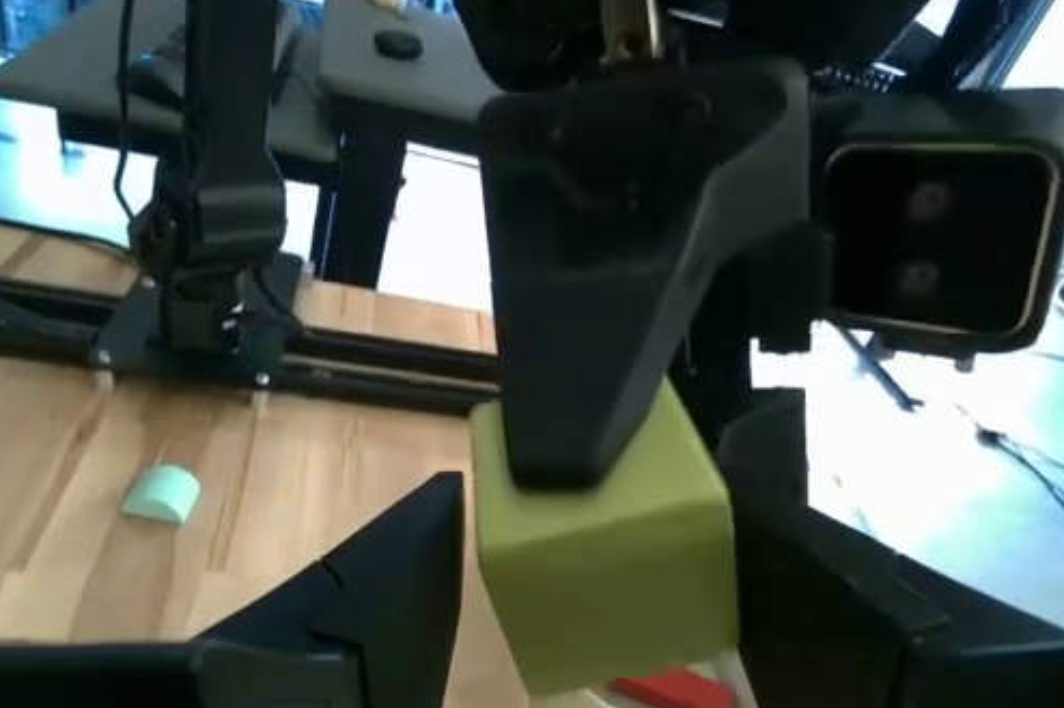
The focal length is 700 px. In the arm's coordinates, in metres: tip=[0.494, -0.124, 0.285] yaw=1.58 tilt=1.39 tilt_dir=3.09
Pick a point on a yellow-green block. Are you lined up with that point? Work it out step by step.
Yellow-green block: pixel (606, 560)
Going straight down, the gripper lands at: (593, 496)
Error right in the picture ≈ -0.003 m
Error up in the picture ≈ -0.021 m
Picture right, in the arm's axes = (cos(yaw), sin(yaw)) = (cos(1.58), sin(1.58)) = (-0.009, 1.000)
Picture up, in the arm's axes = (-sin(yaw), cos(yaw)) = (-1.000, -0.009)
Move = error right × picture right + error up × picture up = -0.003 × (-0.009, 1.000) + (-0.021) × (-1.000, -0.009) = (0.021, -0.003) m
New position = tip + move = (0.494, -0.124) + (0.021, -0.003) = (0.515, -0.127) m
Distance to move = √(0.021² + (-0.003)²) = 0.021 m
Lined up (within 0.02 m)? 0.021 ≥ 0.02, so no
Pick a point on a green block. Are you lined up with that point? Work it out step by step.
Green block: pixel (160, 498)
Going straight down, the gripper lands at: (593, 496)
Error right in the picture ≈ -0.164 m
Error up in the picture ≈ 0.245 m
Picture right, in the arm's axes = (cos(yaw), sin(yaw)) = (cos(1.58), sin(1.58)) = (-0.009, 1.000)
Picture up, in the arm's axes = (-sin(yaw), cos(yaw)) = (-1.000, -0.009)
Move = error right × picture right + error up × picture up = -0.164 × (-0.009, 1.000) + 0.245 × (-1.000, -0.009) = (-0.244, -0.166) m
New position = tip + move = (0.494, -0.124) + (-0.244, -0.166) = (0.250, -0.290) m
Distance to move = √((-0.244)² + (-0.166)²) = 0.295 m
Lined up (within 0.02 m)? 0.295 ≥ 0.02, so no
